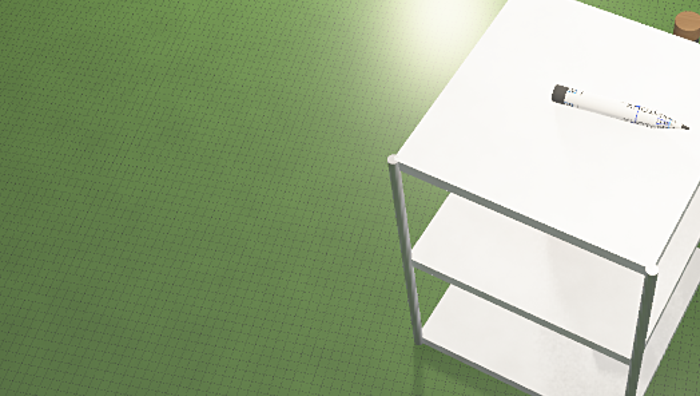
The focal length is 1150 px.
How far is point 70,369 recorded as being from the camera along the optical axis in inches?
55.77

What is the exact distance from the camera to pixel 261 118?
161.4 centimetres

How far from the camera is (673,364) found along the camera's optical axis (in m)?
1.322

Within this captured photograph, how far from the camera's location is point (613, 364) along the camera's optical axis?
4.317 feet

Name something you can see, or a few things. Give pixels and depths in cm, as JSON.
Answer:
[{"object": "marker", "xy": [613, 109], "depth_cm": 107.7}]

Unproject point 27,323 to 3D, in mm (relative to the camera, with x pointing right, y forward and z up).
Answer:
(-398, 1463, -154)

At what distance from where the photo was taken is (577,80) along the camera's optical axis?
3.681 feet

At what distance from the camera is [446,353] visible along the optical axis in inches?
53.70

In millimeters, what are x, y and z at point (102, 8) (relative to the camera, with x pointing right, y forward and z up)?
(-376, 1778, 288)

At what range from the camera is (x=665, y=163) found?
1.052 metres

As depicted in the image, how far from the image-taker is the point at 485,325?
1.366 metres
